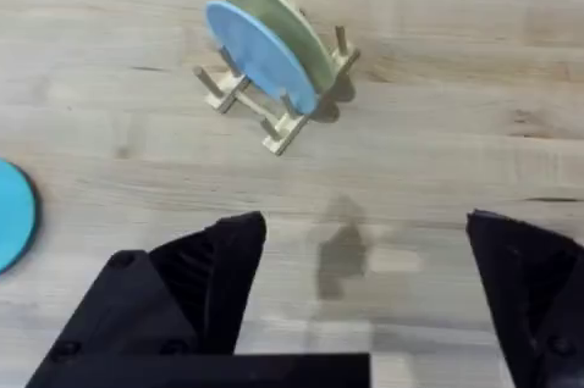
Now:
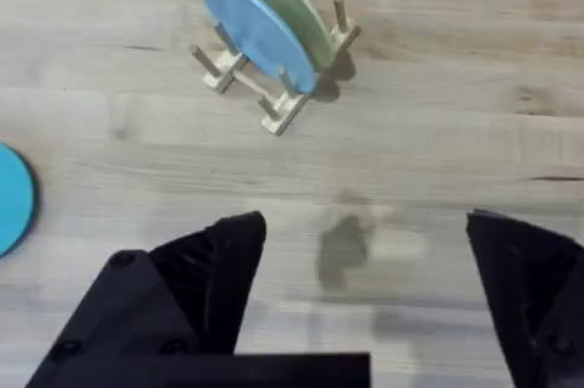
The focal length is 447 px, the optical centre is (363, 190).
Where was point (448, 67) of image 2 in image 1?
[446, 90]
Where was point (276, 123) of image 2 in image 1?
[277, 143]
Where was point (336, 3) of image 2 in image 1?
[337, 28]
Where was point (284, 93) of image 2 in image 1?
[285, 114]
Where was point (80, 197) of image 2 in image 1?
[81, 214]
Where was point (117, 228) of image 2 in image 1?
[117, 245]
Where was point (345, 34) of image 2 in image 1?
[345, 58]
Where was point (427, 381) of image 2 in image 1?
out of view
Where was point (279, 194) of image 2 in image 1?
[279, 213]
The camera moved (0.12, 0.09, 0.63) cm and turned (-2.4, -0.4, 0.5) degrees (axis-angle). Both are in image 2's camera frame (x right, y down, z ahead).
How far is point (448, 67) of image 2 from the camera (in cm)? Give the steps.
Match in image 1: (446, 90)
Lens distortion: small
Corrected for the turn = (446, 90) rotated by (2.4, 0.4, -0.5) degrees = (449, 69)
Disparity in y = 69 − 67 = 2 px, too small to triangulate
Estimated depth ≈ 41.8 cm
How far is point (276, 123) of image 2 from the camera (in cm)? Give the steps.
Match in image 1: (277, 143)
Lens distortion: small
Corrected for the turn = (277, 143) rotated by (2.4, 0.4, -0.5) degrees = (279, 125)
Disparity in x = 279 − 276 = 3 px, too small to triangulate
Estimated depth ≈ 40.0 cm
